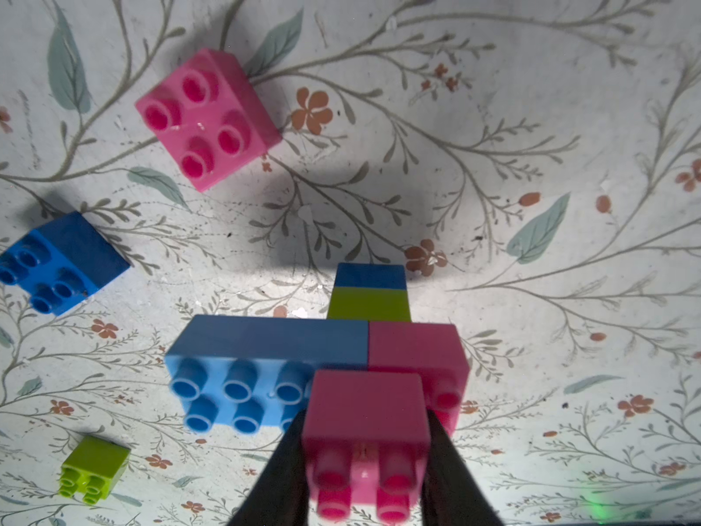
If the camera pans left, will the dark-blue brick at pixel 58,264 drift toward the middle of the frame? yes
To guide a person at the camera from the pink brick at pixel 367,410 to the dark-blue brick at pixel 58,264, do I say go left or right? left
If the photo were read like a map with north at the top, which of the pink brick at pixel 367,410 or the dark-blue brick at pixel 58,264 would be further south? the pink brick
